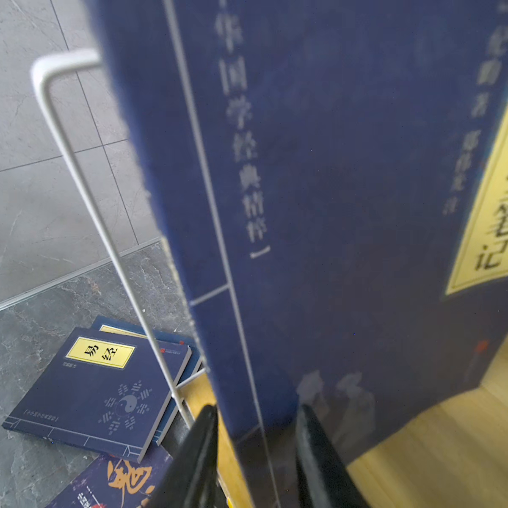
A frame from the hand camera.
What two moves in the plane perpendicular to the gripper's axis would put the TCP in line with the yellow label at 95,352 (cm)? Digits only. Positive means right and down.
-22.9, 20.0

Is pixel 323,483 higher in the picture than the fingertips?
no

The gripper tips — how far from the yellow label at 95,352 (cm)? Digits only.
38.2

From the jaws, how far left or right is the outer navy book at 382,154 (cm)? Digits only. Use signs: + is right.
2.8

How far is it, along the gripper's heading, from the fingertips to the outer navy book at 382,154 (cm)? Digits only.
0.6

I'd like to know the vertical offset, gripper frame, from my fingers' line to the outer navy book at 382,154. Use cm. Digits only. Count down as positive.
-7.8

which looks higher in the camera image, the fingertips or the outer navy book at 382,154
the outer navy book at 382,154

